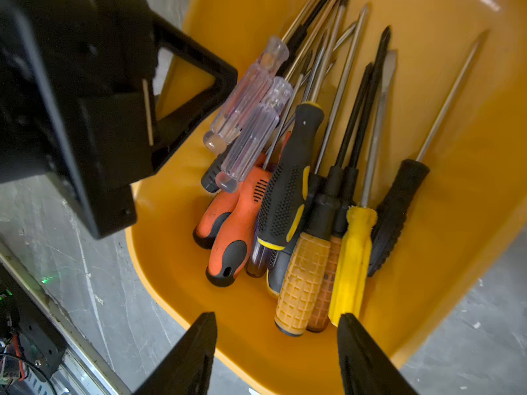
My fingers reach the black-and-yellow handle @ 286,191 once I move 10 millimetres to the right, 35 millimetres up and 52 millimetres forward.
